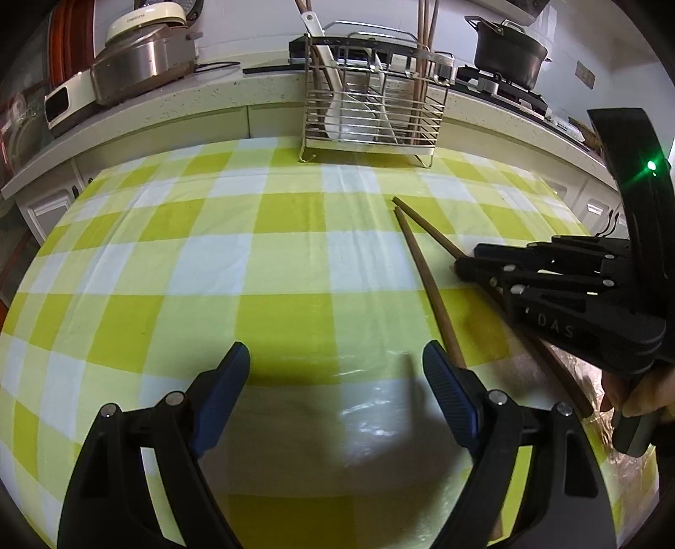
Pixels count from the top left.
How far off is pixel (x=423, y=163) from whoever took this picture?
290 mm

Give a pixel on a kitchen counter, and its distance along the optical axis in mm. Write 'None' for anything that's not in the picture.
(x=169, y=97), 232 mm

Would you say pixel (x=147, y=330) or pixel (x=165, y=174) is farther from the camera?
pixel (x=165, y=174)

